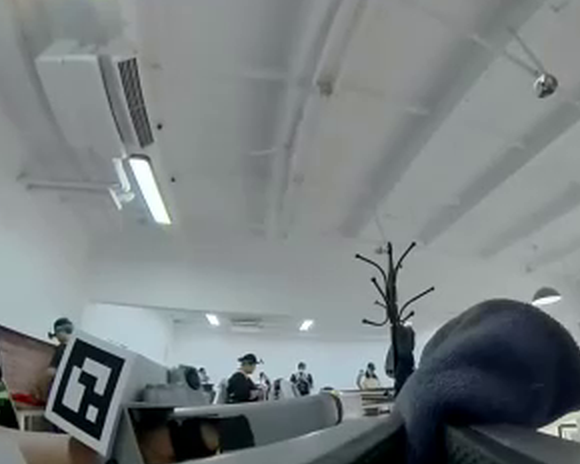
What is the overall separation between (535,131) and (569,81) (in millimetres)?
879

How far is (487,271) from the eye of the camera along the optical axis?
579.7cm

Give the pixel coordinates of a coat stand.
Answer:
[391, 289]

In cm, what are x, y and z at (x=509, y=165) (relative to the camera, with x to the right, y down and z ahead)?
(323.2, -116.4, 379.7)

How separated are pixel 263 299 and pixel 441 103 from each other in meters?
4.927

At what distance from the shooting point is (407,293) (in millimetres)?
6021

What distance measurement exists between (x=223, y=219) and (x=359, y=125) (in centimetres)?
307.9

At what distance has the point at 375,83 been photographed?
3.271 metres

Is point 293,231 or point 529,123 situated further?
point 293,231

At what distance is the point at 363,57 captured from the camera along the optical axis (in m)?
3.026

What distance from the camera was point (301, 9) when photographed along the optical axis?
2684 millimetres

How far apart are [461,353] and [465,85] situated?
382.4 centimetres

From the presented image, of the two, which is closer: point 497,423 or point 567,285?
point 497,423

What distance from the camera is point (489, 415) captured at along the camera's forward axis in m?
0.074

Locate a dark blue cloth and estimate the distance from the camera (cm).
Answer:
[491, 347], 8.6 cm

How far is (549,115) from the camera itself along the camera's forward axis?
2971mm

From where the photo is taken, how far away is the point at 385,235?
5.942m

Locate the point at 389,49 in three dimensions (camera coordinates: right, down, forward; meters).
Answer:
(0.886, -1.960, 2.893)

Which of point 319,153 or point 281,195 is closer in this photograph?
point 319,153
